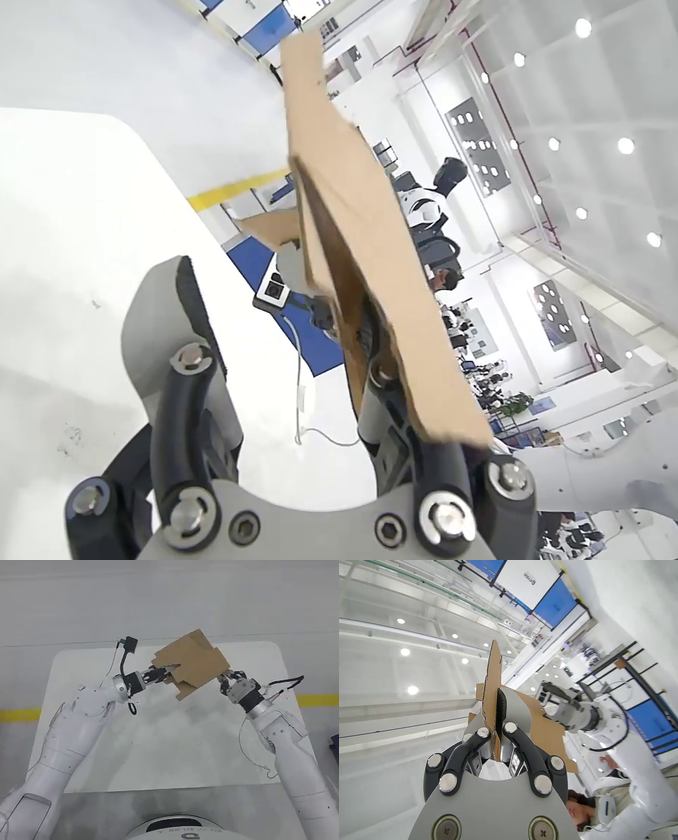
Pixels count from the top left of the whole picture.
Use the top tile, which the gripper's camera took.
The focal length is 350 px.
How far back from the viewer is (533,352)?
27.708ft

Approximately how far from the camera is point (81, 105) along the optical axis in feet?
4.895

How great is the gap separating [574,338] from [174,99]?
9.403m

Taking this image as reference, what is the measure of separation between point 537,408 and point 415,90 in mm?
7830

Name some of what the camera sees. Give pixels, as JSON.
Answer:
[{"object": "carton", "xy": [362, 261]}]

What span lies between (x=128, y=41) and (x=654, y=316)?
35.836 feet

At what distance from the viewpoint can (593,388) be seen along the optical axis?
7.980 meters

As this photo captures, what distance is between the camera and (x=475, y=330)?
852.3 cm

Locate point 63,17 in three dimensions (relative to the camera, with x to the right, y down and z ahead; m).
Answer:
(-1.471, -1.418, 1.661)

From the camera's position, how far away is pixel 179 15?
349.6 cm

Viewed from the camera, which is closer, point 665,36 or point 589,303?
point 665,36

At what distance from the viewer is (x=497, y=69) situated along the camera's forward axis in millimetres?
7811

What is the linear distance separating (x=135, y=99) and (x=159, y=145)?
316 mm

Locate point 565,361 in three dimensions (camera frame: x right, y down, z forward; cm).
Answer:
(545.1, 196.1, 843.1)

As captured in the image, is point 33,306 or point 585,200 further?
point 585,200

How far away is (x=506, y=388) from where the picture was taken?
8.613 meters

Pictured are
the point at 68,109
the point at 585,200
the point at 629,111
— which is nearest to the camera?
the point at 68,109

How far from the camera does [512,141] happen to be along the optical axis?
8.174 metres
